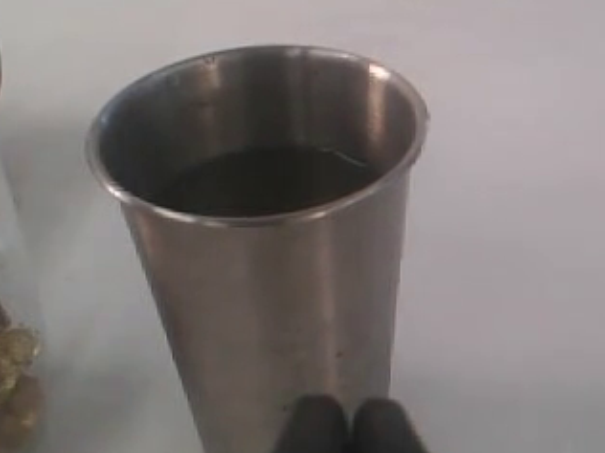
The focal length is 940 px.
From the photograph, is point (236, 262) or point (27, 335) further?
point (27, 335)

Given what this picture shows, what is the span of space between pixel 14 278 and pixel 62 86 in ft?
0.85

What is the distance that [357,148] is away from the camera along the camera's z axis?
280mm

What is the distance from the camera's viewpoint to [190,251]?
0.23 metres

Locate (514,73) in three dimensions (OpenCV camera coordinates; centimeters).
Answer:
(11.5, -8.3, 51.2)

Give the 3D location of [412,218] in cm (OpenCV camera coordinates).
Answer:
(4.9, -0.3, 41.7)

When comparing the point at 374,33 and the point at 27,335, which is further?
the point at 374,33

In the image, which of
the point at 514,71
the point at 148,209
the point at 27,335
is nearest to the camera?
the point at 148,209

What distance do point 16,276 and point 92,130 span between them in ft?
0.24

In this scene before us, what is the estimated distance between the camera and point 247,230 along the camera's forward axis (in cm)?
21.5

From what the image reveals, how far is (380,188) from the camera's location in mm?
223

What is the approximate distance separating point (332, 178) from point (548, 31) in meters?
0.31

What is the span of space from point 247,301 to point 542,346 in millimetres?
155

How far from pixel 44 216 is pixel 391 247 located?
0.764 ft

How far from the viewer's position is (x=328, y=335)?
249 mm

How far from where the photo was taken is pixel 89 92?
528mm

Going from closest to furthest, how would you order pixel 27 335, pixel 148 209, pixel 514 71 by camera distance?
pixel 148 209 → pixel 27 335 → pixel 514 71

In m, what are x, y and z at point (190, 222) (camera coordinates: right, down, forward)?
(-0.026, -0.001, 0.216)

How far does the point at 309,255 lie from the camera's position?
225mm

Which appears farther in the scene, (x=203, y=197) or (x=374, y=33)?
(x=374, y=33)

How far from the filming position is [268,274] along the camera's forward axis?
0.23 metres

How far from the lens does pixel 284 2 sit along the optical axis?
0.61 metres

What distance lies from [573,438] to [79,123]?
30.6 centimetres
